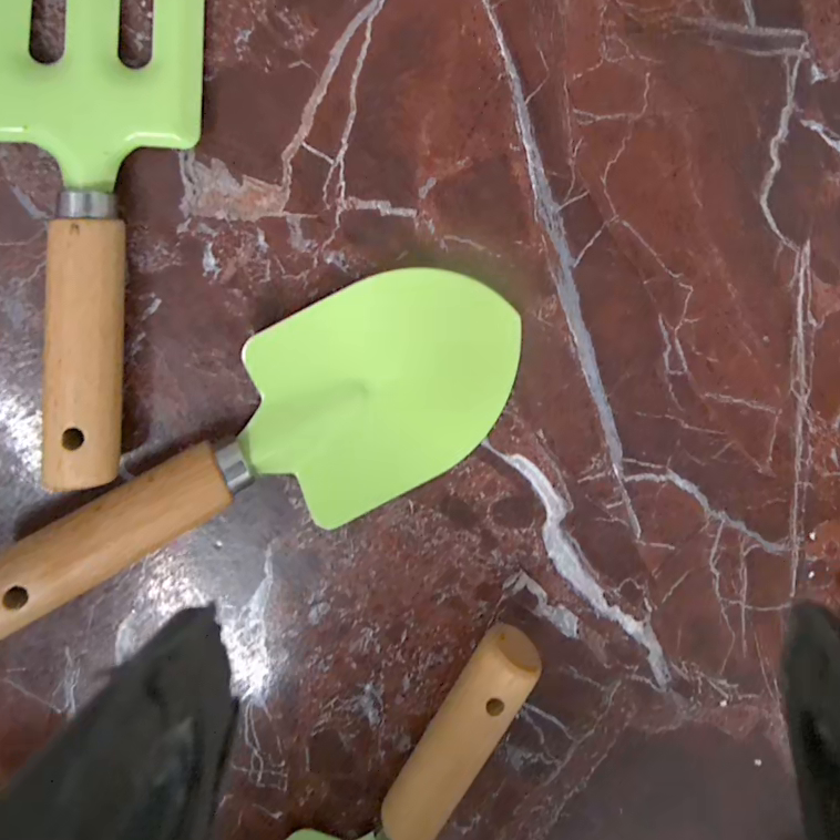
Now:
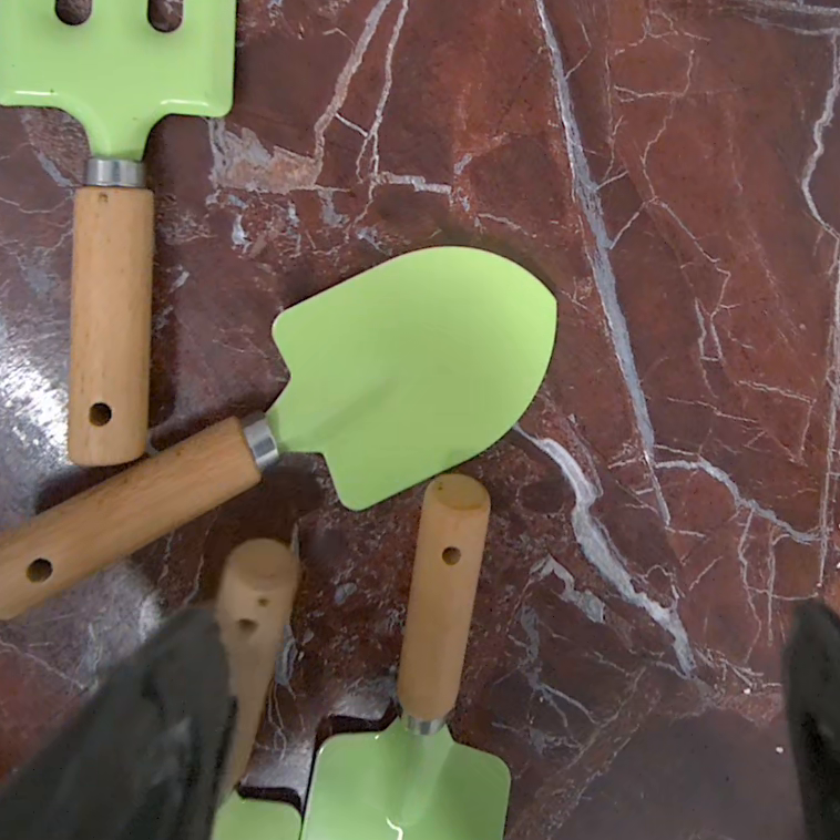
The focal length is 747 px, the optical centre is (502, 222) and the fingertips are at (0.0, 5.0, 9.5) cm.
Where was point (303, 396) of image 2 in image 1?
[274, 418]
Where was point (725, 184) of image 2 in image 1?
[685, 201]
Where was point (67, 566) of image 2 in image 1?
[42, 593]
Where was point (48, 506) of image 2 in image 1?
[25, 534]
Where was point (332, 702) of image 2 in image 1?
[309, 722]
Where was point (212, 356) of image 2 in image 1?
[184, 380]
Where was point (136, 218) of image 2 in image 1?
[108, 248]
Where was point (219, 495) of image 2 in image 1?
[193, 519]
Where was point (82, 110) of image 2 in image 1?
[55, 145]
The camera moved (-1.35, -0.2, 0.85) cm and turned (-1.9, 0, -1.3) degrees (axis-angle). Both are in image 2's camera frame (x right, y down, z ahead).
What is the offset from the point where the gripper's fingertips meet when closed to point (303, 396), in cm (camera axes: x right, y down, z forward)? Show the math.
Match in image 1: (274, 418)
Lens distortion: small
Without the rotation = (274, 418) rotated by (1.9, 0, 1.3) degrees = (272, 387)
Shift in x = 272 - 303 = -31 px
Pixels from centre = 272 - 502 = -230 px
Depth = (focal length * move right - pixels from centre * move ahead) / shift = (747 * (-1.35) - (-230) * 0.85) / (-31) = (-1008.45 - (-195.5)) / (-31) = -812.95 / (-31) = 26.2 cm
Right of the camera: about -7.0 cm
Down from the camera: about 5.7 cm
Offset = (right, down, depth) - fingertips = (-7.0, 5.7, 26.2) - (0.0, 5.0, 9.5) = (-7.0, 0.7, 16.7) cm
Between the fingers? no
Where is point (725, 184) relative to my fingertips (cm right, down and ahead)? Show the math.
Match in image 1: (685, 201)
Lens distortion: small
Without the rotation = (685, 201) rotated by (1.9, 0, 1.3) degrees = (686, 180)
Shift in x = 686 - 725 = -39 px
Pixels from centre = 686 - 502 = 184 px
Depth = (focal length * move right - pixels from centre * move ahead) / shift = (747 * (-1.35) - 184 * 0.85) / (-39) = (-1008.45 - 156.4) / (-39) = -1164.85 / (-39) = 29.9 cm
Right of the camera = (x - centre x) * depth / focal length = (725 - 502) * 29.9 / 747 = 8.9 cm
Down from the camera = (y - centre y) * depth / focal length = (184 - 222) * 29.9 / 747 = -1.5 cm
Offset = (right, down, depth) - fingertips = (8.9, -1.5, 29.9) - (0.0, 5.0, 9.5) = (8.9, -6.5, 20.4) cm
Between the fingers? no
